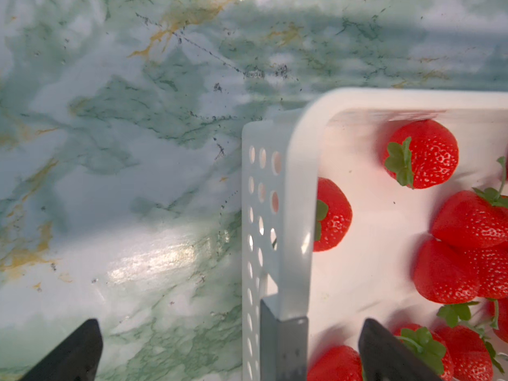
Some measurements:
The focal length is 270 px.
Q1. Determine whether the strawberry located at [419, 156] is within 10 centimeters of the end-effector fingertips. Answer yes or no.
A1. No.

Q2. Give me the side offset to the white basket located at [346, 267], measured from the fingertips.
A2. 9.0 centimeters right, more or less.

Q3. The white basket — how far ahead of the fingertips along the approach axis?
A3. Approx. 9.0 centimeters.

